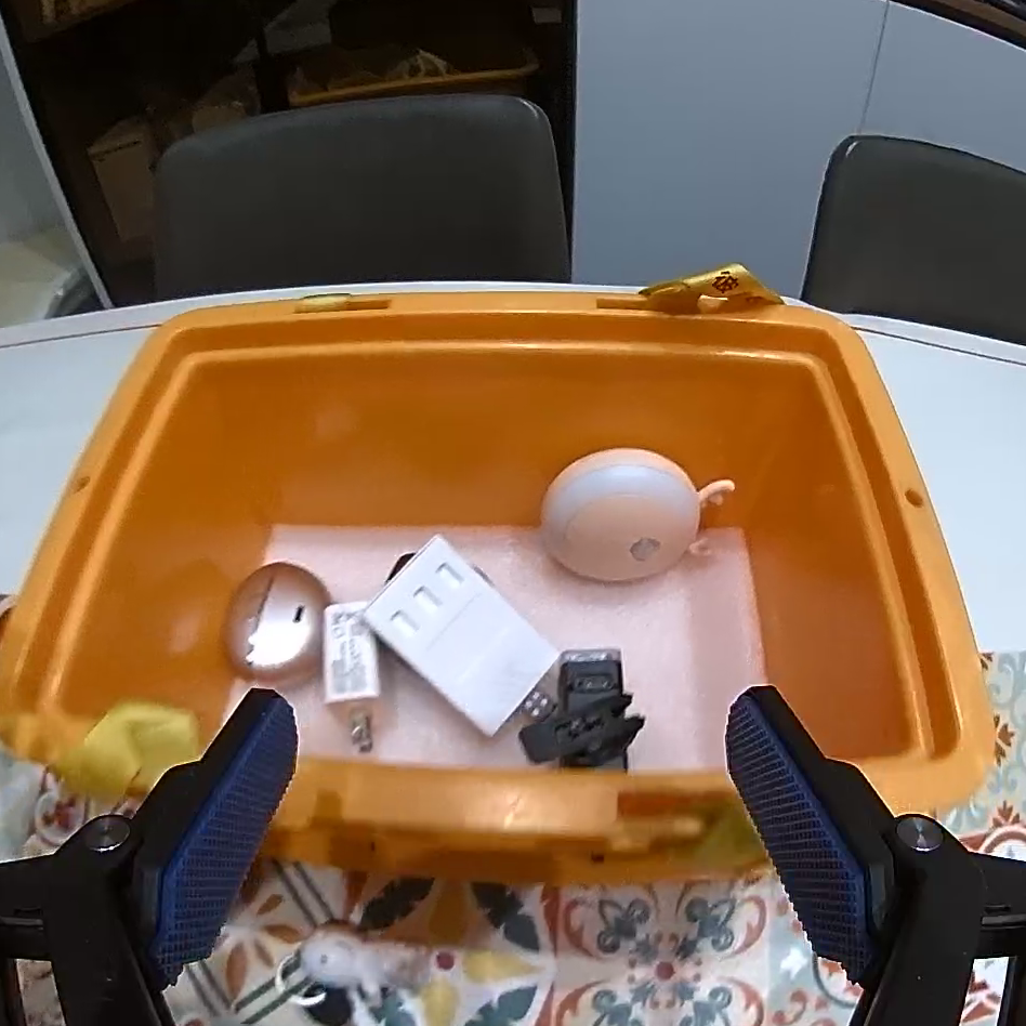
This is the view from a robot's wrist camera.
direction to move the black clip to reach the small white figure keychain, left or right: left
Since the small white adapter won't move, the black clip must go to the left in the image to meet it.
Pushing the orange bin at (923, 601) to the silver oval case at (279, 622) moves it, in depth from the camera, farther
With respect to the small white adapter, the orange bin at (923, 601) is positioned to the right in the frame.
To place the white USB hub at the orange bin at (923, 601), the robot would have to move it horizontally to the right in the image.
